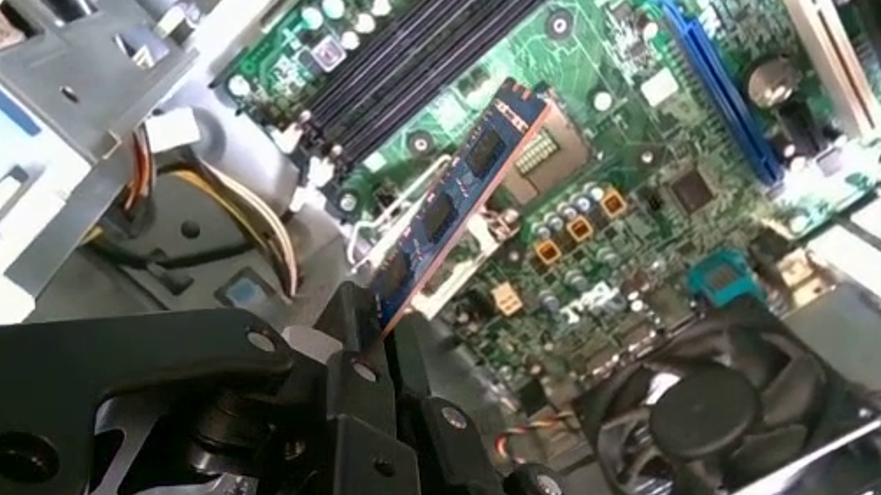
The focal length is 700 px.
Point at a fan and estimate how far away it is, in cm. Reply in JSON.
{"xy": [709, 422], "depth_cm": 27.6}
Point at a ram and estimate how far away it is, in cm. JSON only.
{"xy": [458, 209], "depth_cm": 13.7}
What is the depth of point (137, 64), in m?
0.250
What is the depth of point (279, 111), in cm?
31.0
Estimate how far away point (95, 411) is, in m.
0.080
